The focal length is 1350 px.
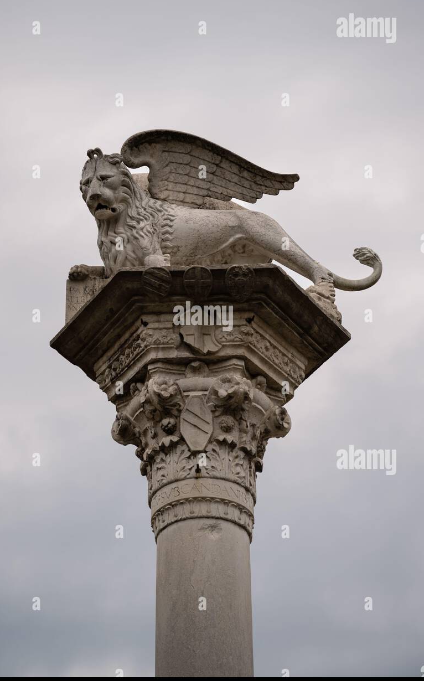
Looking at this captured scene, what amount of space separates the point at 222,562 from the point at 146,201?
3.76 meters

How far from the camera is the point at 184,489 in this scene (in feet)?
37.5

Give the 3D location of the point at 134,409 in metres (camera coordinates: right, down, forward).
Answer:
(-0.69, 0.62, 12.07)

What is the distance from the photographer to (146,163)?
13.5m

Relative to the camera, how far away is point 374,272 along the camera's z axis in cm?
1339

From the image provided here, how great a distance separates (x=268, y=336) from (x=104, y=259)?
1789 millimetres

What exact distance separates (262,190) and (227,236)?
1.25m

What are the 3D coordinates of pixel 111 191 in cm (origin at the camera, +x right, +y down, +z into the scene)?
(-95, -141, 1274)

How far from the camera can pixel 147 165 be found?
533 inches

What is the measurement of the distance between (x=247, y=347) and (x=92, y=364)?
158 cm

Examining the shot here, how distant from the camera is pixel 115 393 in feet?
40.6

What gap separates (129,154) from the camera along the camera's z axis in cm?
1349

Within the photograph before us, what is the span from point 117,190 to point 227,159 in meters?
1.59

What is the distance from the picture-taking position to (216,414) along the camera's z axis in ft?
38.3

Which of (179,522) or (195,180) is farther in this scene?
(195,180)

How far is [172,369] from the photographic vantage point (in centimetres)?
1194

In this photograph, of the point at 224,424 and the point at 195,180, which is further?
the point at 195,180

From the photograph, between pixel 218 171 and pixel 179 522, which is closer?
pixel 179 522

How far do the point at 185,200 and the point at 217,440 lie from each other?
116 inches

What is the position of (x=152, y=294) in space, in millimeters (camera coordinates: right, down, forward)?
(-525, -403, 11919)

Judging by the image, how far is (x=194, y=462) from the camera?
1151 cm
